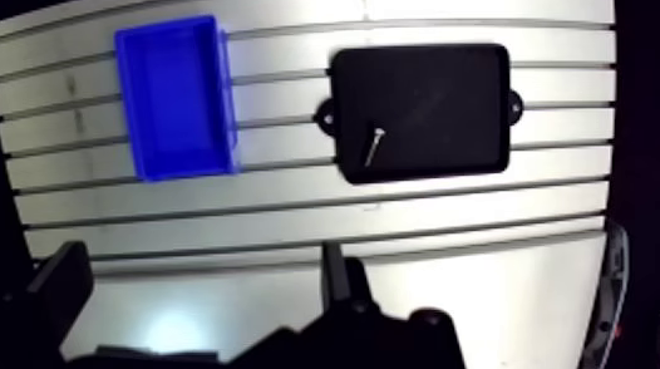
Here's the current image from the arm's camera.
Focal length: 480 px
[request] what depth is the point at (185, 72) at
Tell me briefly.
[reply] 50.3cm, roughly.
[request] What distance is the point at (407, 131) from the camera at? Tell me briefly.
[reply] About 53.9cm from the camera.
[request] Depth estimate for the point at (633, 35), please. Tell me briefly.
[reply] Around 142.7cm.
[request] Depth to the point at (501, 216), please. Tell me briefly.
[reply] About 58.4cm from the camera.
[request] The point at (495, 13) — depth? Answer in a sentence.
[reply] The depth is 50.7cm.
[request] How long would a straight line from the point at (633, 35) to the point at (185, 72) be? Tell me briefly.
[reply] Around 161.7cm.
